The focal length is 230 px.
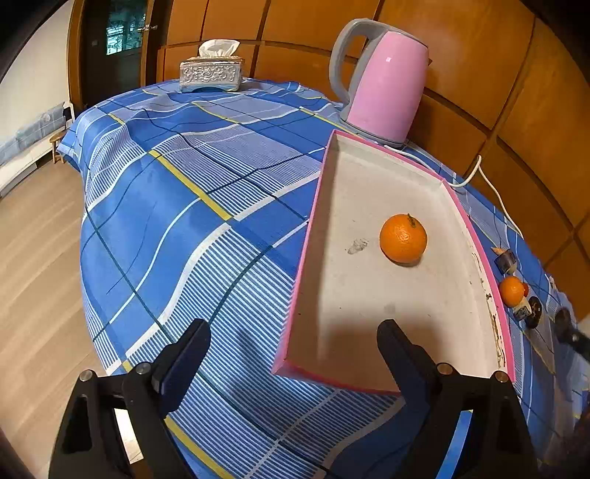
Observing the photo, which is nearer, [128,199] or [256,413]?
[256,413]

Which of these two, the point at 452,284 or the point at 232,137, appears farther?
the point at 232,137

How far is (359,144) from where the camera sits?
279 millimetres

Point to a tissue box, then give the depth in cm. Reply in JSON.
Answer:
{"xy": [212, 72], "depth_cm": 41.2}

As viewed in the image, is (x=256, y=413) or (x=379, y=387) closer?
(x=379, y=387)

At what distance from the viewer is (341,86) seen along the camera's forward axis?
1.056 ft

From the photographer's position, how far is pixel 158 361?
0.228 feet

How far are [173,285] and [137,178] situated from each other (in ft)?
0.440

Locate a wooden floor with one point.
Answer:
[33,258]

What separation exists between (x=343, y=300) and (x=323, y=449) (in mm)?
115

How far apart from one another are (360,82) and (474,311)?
39.7cm

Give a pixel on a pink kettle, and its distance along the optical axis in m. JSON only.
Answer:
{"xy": [384, 81], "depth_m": 0.281}

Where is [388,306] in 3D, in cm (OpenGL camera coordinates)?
(6.7, -3.5, -14.7)

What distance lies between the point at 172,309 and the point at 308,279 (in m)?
0.109

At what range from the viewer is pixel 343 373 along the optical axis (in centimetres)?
11.2

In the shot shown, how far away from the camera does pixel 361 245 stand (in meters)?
0.179

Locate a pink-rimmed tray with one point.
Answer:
[306,258]

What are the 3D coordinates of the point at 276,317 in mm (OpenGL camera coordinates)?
(-11, -38, -139)

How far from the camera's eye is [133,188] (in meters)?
0.190

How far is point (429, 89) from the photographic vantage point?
362mm

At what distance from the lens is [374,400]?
118mm
